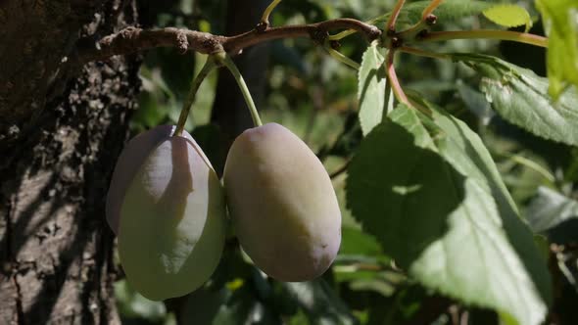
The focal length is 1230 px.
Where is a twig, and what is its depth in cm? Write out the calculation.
Location: (206, 39)
Edges: (76, 51), (376, 27)
Span in the image = √((376 - 76)² + (51 - 27)²) = 301 px
Actual span ≈ 8.5 cm
Depth = focal length × actual span / span in the image = 1230 × 8.5 / 301 = 34.7 cm
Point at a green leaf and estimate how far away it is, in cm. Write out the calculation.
Location: (372, 89)
Edges: (368, 132), (373, 42)
Span in the image = √((373 - 368)² + (132 - 42)²) = 90 px
Actual span ≈ 2.6 cm
Depth = focal length × actual span / span in the image = 1230 × 2.6 / 90 = 35.5 cm
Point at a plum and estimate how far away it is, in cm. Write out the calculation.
Location: (168, 214)
Edges: (162, 126), (171, 297)
Span in the image = √((171 - 162)² + (297 - 126)²) = 171 px
Actual span ≈ 4.7 cm
Depth = focal length × actual span / span in the image = 1230 × 4.7 / 171 = 33.8 cm
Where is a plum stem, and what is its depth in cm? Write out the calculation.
Location: (193, 94)
Edges: (174, 135), (212, 56)
Span in the image = √((212 - 174)² + (135 - 56)²) = 88 px
Actual span ≈ 2.5 cm
Depth = focal length × actual span / span in the image = 1230 × 2.5 / 88 = 34.9 cm
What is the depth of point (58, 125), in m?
0.404
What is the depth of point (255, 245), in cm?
33.8
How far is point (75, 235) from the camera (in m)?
0.424
